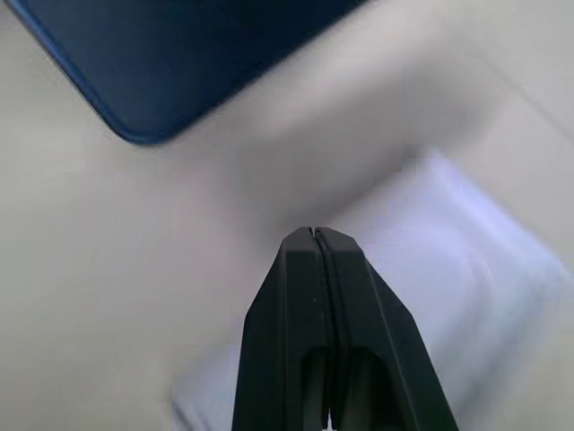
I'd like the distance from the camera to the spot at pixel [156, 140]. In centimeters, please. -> 17.7
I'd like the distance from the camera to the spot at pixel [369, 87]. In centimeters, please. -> 20.4
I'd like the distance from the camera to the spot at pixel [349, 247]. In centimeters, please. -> 7.8
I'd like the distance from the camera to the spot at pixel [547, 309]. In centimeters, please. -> 15.8
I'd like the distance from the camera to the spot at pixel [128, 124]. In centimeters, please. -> 18.0
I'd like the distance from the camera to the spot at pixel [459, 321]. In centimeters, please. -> 15.3
